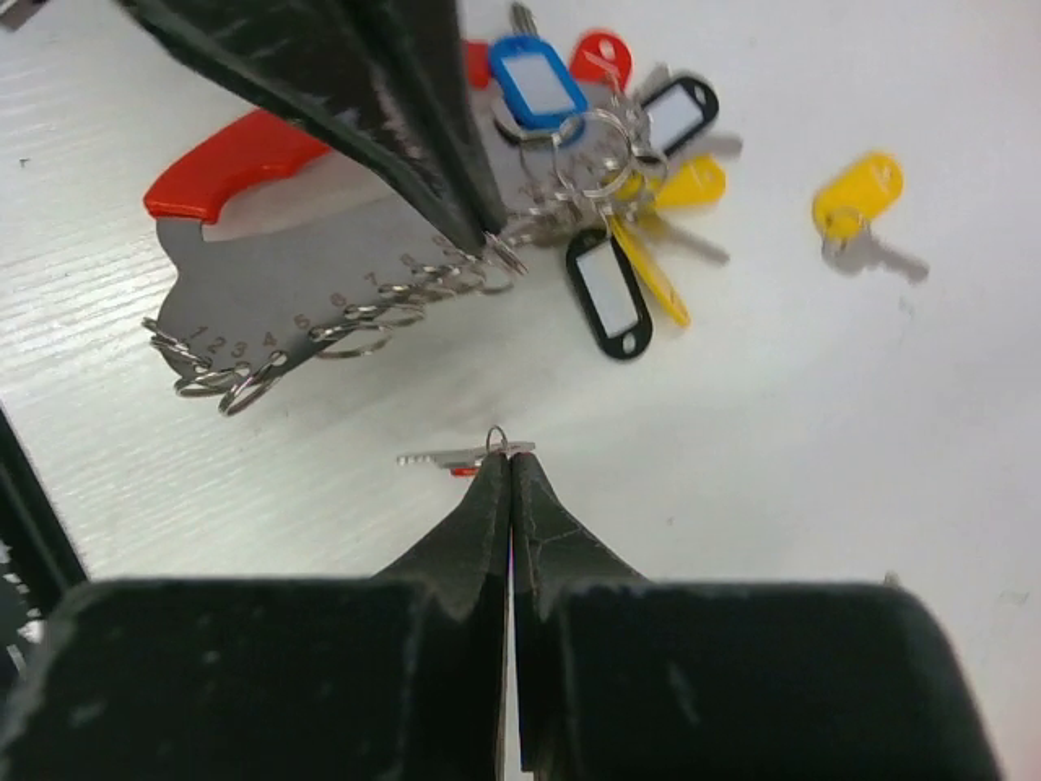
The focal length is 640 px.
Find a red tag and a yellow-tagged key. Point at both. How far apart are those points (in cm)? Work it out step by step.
Red tag: pixel (602, 57), depth: about 22.1 cm
Yellow-tagged key: pixel (869, 186), depth: about 25.1 cm
Offset across the image: about 11.6 cm
Depth offset = 25.1 - 22.1 = 3.0 cm
Distance = sqrt(offset across the image^2 + depth offset^2) = sqrt(11.6^2 + 3.0^2) = 12.0 cm
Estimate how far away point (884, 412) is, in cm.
25.6
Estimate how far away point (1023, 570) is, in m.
0.28
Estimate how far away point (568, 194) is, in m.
0.18
